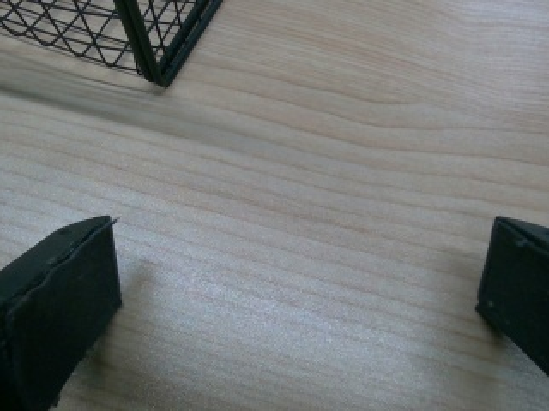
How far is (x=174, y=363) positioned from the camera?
8.9 centimetres

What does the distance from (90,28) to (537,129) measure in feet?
0.513

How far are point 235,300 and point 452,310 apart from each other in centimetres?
5.5

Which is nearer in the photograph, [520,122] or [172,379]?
[172,379]

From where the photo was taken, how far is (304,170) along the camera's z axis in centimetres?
11.3

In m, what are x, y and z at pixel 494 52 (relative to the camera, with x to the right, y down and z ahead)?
(0.080, -0.056, 0.137)

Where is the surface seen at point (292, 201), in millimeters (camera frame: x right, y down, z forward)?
(5, -1, 109)

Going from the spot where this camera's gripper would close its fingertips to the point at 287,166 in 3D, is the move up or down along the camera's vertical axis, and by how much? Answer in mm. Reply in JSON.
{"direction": "up", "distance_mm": 20}

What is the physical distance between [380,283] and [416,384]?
25mm

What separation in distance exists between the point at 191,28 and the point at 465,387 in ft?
0.468

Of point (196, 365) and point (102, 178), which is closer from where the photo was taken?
point (196, 365)

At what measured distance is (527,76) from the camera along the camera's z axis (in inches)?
5.21

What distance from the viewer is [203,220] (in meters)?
0.106

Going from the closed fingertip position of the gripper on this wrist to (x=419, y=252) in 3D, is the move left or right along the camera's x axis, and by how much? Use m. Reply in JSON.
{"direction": "right", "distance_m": 0.034}

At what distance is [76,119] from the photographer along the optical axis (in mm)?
121

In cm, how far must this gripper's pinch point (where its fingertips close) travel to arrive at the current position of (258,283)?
2.1

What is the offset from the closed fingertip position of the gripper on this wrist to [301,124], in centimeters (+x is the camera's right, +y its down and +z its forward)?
(0.3, -3.5, 0.8)

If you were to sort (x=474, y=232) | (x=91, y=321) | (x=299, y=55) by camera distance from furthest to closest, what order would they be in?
(x=299, y=55), (x=474, y=232), (x=91, y=321)

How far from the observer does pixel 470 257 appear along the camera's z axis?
10.2 cm

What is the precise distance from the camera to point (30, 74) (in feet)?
0.425

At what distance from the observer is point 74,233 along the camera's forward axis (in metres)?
0.074

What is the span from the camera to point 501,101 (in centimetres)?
12.7

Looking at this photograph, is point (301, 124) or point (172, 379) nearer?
point (172, 379)

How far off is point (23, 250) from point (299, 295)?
3.03 inches

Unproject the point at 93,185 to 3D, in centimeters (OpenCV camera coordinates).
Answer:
(-5.4, -0.6, 11.0)

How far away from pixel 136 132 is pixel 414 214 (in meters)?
0.089

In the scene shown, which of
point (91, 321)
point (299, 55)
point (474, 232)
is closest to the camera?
point (91, 321)
